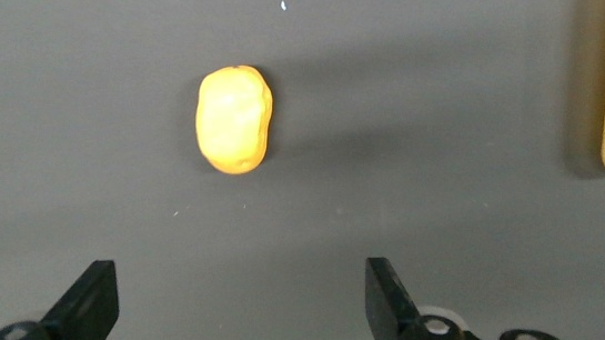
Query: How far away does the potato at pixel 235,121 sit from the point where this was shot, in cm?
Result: 34.1cm.
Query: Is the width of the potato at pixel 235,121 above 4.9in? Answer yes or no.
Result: No.
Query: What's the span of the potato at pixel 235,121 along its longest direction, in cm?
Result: 8.9cm.
